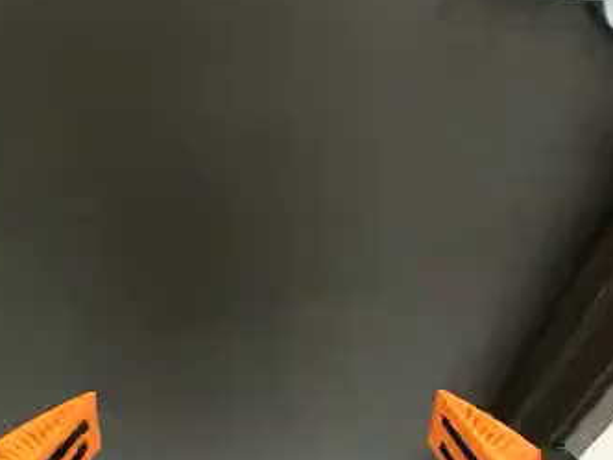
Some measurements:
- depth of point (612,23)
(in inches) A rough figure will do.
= 13
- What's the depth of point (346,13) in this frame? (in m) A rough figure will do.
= 0.31
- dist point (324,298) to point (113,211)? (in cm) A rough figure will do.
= 21
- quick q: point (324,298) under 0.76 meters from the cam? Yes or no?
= Yes.
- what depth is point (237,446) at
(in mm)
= 531
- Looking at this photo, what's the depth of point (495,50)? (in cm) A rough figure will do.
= 34
